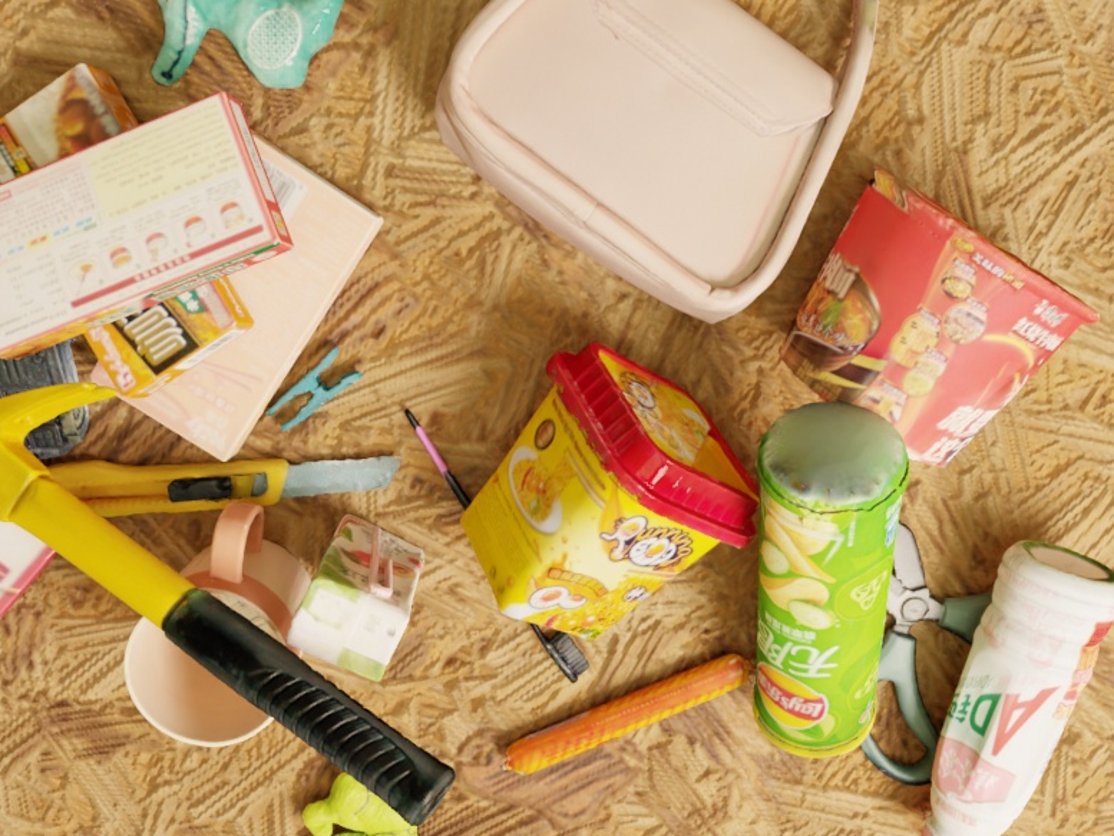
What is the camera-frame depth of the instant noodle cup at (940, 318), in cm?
67.8
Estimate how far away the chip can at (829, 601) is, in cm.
68.5
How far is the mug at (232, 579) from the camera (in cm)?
70.1
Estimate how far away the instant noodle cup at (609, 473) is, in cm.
69.2
